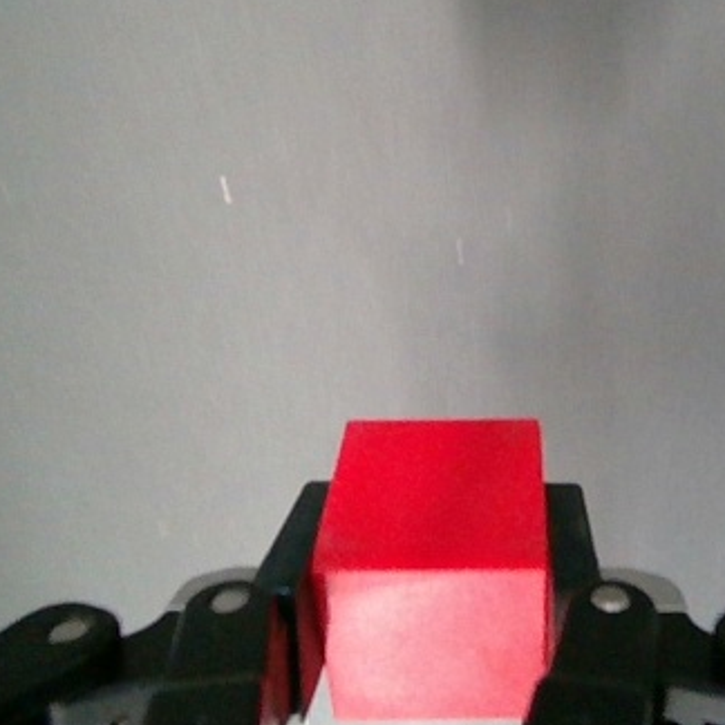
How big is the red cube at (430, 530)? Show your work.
Physical size ≈ 4.7 cm
Edges: (429, 422), (434, 718)
Apparent size = √((434 − 429)² + (718 − 422)²) = 296 px
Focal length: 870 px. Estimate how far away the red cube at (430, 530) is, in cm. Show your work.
Depth = focal length × physical size / apparent size = 870 × 4.7 / 296 = 13.8 cm
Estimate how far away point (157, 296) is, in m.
0.268
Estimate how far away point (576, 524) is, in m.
0.142
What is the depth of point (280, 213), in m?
0.254
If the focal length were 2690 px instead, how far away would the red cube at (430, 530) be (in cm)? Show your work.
Depth = focal length × physical size / apparent size = 2690 × 4.7 / 296 = 42.7 cm
